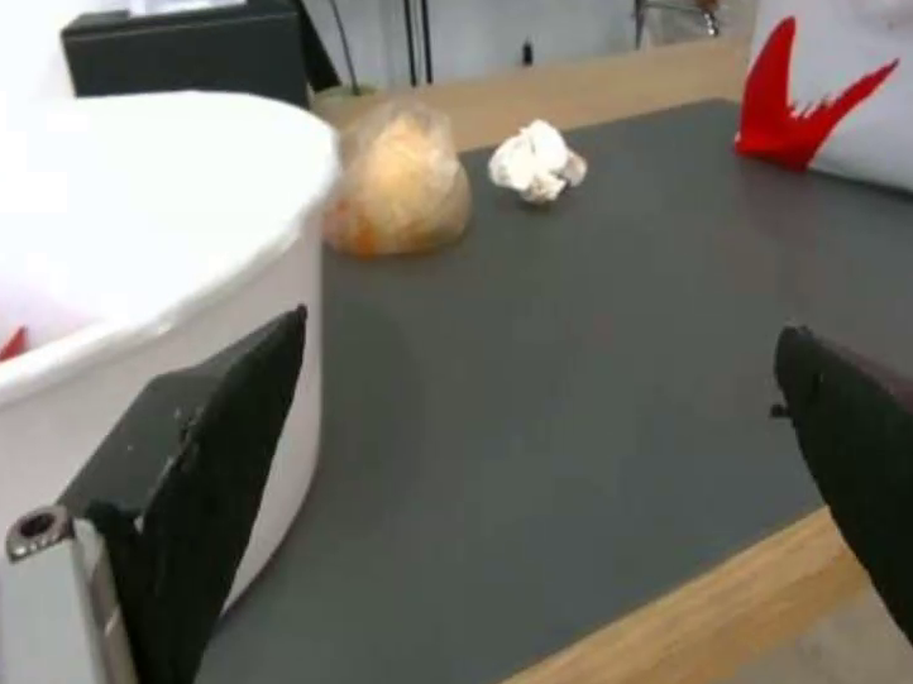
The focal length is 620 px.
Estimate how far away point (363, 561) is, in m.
0.208
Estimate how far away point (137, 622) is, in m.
0.075
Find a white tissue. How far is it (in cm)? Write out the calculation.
Position in the image: (536, 164)
Endpoints: (510, 139), (559, 194)
Apparent size = sqrt((559 - 510)^2 + (194 - 139)^2) = 74 px
Real size: about 4.8 cm
Distance = focal length * real size / apparent size = 620 * 4.8 / 74 = 40.2 cm
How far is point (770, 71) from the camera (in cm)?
45.8
